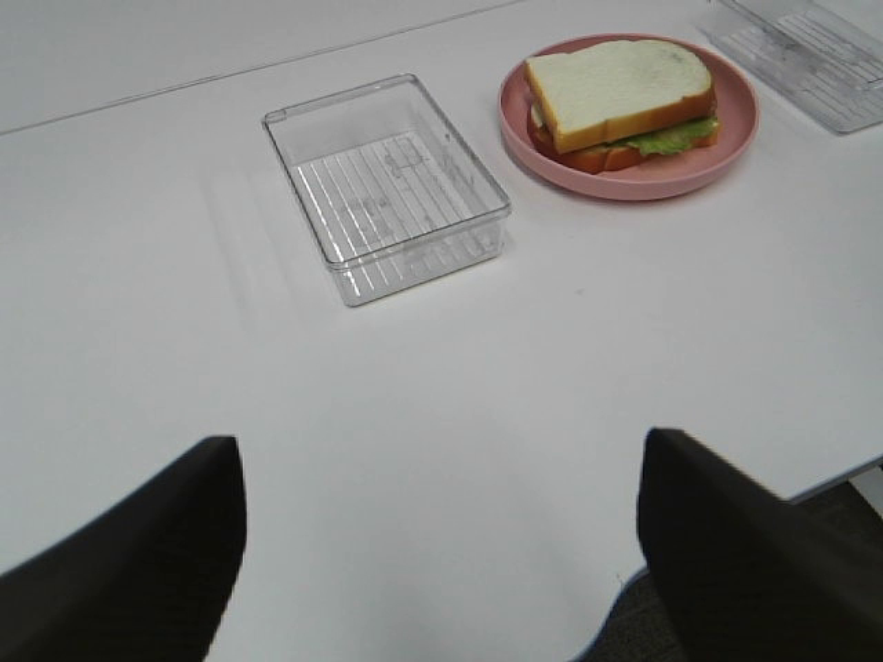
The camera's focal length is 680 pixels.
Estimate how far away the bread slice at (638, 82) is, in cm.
53.5
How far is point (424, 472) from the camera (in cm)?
38.7
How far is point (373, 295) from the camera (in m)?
0.472
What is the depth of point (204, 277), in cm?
49.7
